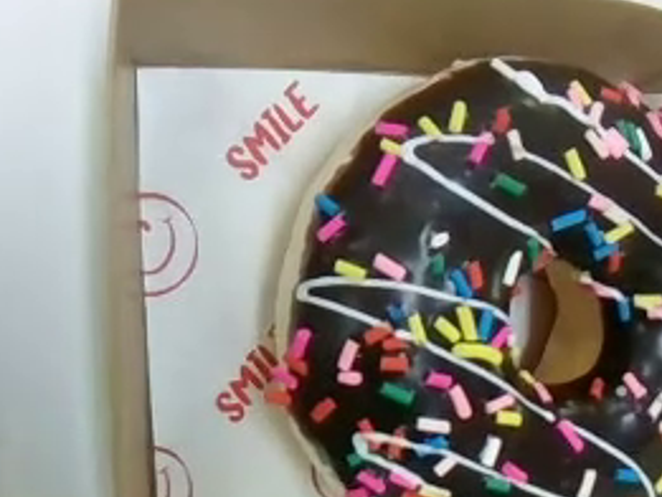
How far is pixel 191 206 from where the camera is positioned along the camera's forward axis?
6.67 inches

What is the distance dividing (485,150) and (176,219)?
0.057 meters

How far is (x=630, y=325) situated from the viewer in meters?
0.171

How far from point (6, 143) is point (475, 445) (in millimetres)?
100

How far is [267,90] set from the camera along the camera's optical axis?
6.84 inches

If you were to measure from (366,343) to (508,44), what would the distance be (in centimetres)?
6.7

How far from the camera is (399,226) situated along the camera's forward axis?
157mm

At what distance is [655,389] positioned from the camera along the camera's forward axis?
17.0 cm

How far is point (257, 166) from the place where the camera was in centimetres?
17.3

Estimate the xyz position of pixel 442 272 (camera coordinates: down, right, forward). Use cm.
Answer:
(0.4, 1.9, 15.9)

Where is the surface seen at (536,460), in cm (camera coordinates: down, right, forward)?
(3.8, 3.8, 16.4)

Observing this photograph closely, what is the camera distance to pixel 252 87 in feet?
0.567

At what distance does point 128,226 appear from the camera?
0.528 ft

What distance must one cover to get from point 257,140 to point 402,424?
5.9cm
